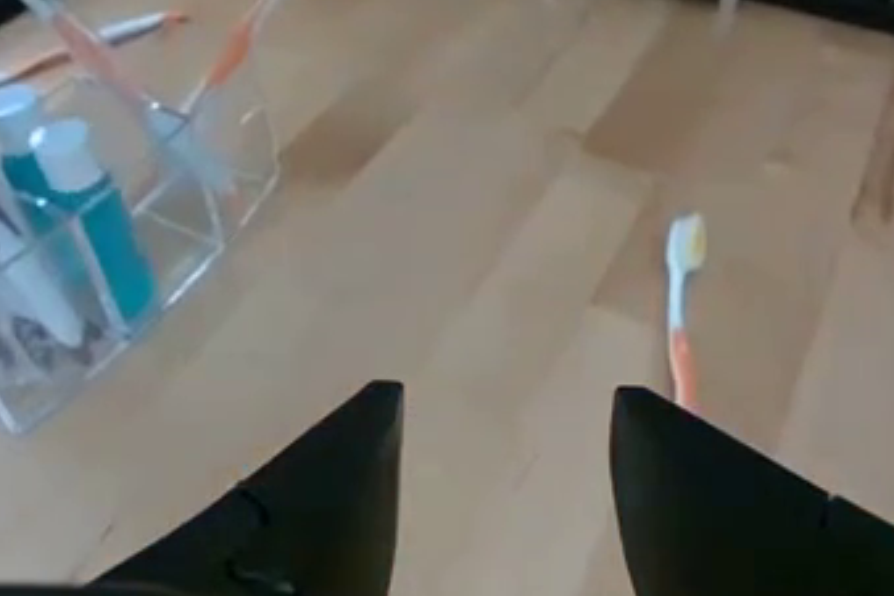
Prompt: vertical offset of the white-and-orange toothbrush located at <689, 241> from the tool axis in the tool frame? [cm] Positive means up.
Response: -7.1

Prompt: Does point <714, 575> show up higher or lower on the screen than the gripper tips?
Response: lower

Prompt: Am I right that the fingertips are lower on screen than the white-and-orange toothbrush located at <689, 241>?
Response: yes

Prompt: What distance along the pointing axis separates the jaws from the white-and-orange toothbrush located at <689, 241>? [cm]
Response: 29.7

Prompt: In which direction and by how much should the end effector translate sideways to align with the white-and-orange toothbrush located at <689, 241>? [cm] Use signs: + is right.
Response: 11.7

